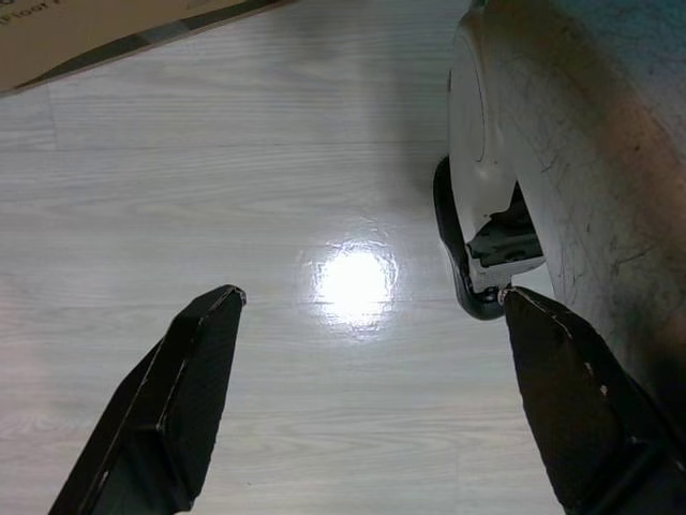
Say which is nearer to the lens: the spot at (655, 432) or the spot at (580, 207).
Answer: spot at (655, 432)
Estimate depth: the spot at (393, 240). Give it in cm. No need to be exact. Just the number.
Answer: 55
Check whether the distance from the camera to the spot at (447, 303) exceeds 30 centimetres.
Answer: yes
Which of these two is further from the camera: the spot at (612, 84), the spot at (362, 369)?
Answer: spot at (362, 369)
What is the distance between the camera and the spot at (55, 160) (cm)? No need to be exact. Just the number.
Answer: 52
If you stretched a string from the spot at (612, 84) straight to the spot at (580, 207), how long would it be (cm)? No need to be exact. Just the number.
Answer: 3
